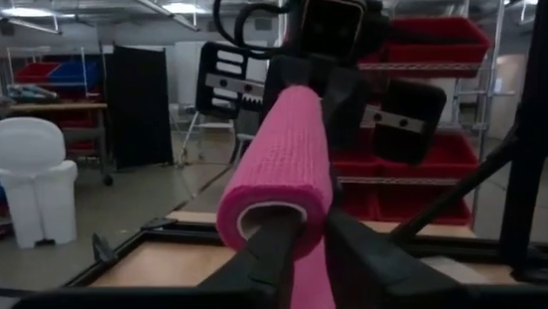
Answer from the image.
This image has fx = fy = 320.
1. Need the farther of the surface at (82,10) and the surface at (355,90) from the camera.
surface at (82,10)
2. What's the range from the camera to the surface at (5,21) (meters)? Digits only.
4.60
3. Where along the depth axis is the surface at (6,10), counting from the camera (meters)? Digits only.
4.61
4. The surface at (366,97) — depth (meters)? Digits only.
0.23
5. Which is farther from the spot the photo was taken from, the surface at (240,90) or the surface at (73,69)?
surface at (73,69)
